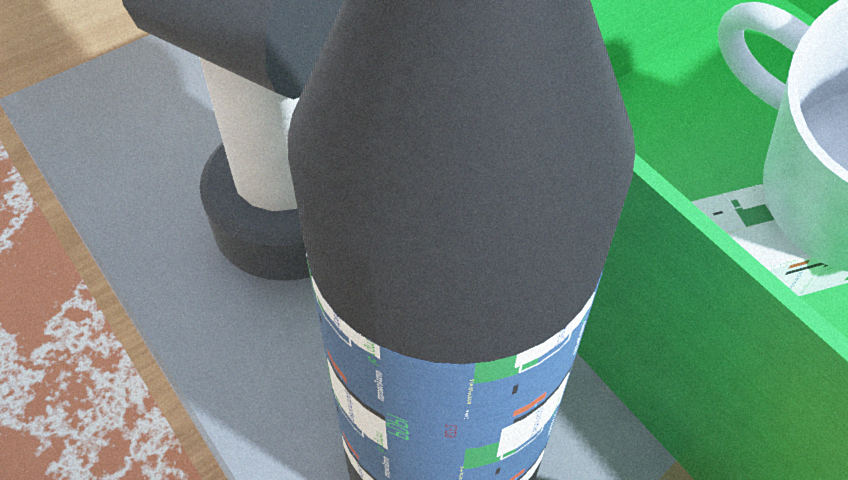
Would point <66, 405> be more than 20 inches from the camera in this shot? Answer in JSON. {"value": true}
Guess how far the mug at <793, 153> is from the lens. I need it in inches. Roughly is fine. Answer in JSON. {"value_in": 12}
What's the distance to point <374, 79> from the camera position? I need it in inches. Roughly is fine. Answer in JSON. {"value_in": 6}
